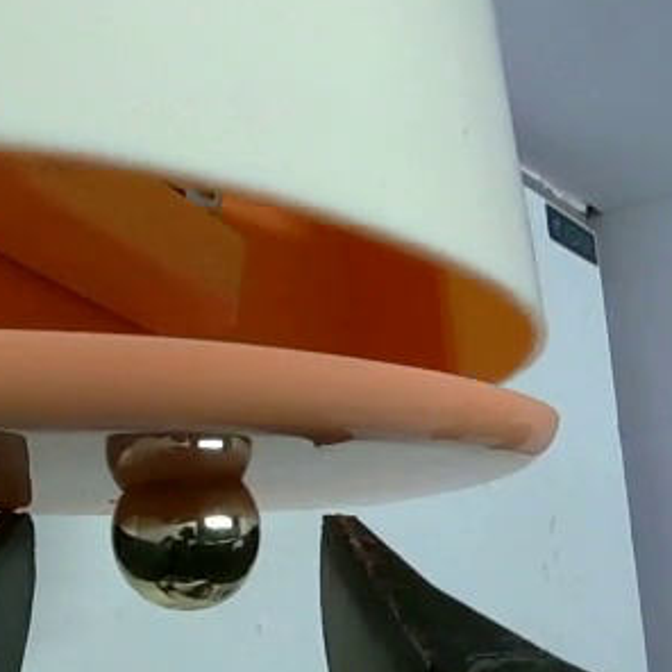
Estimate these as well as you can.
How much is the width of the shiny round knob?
2.0 cm
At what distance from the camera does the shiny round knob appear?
11.9 cm
